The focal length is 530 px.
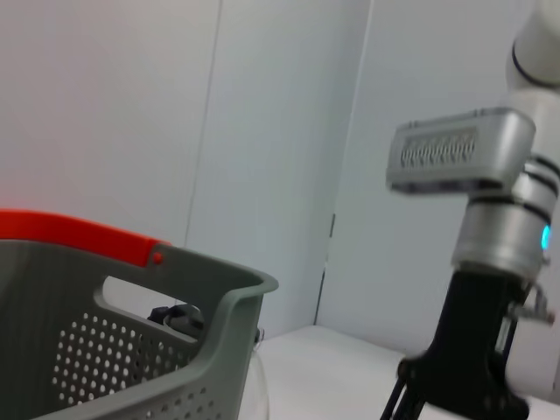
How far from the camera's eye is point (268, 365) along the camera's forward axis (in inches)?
29.31

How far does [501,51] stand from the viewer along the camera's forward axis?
2.828 feet

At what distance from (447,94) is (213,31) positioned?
0.452 meters

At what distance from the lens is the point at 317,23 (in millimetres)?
817

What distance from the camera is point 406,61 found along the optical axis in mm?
931

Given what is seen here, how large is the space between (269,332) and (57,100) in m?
0.514

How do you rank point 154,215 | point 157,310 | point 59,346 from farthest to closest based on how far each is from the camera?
point 154,215 > point 157,310 > point 59,346

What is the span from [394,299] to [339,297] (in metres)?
0.101

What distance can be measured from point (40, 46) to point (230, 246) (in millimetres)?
358

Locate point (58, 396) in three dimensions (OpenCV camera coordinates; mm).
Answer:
(-179, 152, 445)

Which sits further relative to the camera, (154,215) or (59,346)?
(154,215)

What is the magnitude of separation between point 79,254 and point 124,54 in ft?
0.670

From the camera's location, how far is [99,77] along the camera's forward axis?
501mm

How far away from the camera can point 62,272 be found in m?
0.447

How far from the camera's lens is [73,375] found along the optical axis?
1.440 feet

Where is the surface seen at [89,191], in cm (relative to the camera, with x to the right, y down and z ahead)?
(-17.7, -2.1, 51.3)

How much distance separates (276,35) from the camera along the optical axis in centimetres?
73.0

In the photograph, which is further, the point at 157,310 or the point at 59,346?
the point at 157,310

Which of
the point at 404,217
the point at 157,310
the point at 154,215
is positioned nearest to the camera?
the point at 157,310

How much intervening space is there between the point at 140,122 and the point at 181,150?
69 millimetres

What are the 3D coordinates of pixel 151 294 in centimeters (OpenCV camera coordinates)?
(-14.3, 9.4, 62.2)

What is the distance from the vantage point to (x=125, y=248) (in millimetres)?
427

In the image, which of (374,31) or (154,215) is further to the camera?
(374,31)
